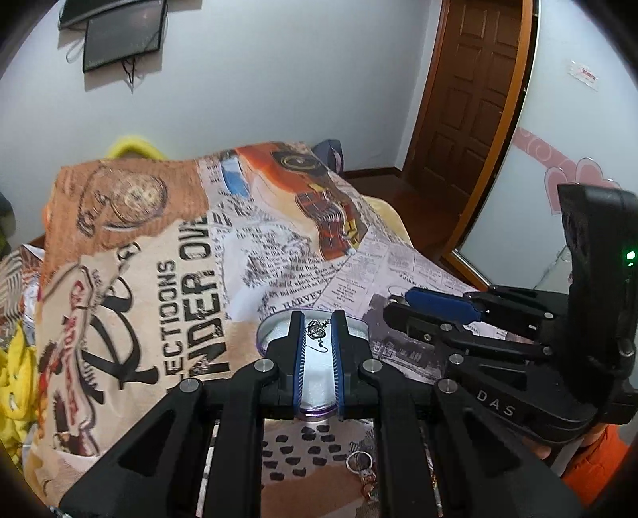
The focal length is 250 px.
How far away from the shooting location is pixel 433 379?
19.7cm

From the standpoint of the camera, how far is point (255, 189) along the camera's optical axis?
20.03 inches

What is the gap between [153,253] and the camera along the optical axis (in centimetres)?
24.9

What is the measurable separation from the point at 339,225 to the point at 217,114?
1087 mm

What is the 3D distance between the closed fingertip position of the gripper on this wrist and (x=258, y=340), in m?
0.089

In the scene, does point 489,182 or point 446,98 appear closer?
point 489,182

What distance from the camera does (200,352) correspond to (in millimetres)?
189

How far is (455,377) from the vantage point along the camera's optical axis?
85mm

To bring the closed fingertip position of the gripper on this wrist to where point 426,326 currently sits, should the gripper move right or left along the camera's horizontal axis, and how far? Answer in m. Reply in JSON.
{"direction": "right", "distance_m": 0.061}

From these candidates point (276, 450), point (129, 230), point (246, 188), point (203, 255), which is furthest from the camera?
point (246, 188)

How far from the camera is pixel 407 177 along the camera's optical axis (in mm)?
2031

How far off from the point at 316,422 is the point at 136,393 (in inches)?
6.29

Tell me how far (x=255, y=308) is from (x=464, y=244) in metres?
1.252

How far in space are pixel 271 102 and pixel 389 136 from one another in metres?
1.095

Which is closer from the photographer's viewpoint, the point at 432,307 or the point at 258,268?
the point at 432,307

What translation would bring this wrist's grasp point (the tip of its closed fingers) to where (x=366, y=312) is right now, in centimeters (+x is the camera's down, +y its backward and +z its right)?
(2.6, -12.8, 5.1)

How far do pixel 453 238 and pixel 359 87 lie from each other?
115.5 cm

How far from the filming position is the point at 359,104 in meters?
1.466

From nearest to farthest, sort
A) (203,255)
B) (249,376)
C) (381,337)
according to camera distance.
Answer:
1. (249,376)
2. (381,337)
3. (203,255)

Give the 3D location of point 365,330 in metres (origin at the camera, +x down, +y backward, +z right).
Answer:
(0.065, -0.209, 0.040)

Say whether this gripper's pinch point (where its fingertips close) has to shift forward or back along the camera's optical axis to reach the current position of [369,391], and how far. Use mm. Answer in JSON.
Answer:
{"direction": "back", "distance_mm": 60}

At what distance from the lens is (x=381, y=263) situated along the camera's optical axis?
325 millimetres

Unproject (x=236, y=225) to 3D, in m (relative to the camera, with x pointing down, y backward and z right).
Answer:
(-0.045, -0.333, -0.119)

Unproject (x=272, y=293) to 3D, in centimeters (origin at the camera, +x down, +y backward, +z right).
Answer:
(4.0, -26.2, -5.2)

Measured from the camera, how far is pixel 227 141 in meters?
1.170

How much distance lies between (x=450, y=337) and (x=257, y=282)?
0.201 meters

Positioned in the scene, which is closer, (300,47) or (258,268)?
(258,268)
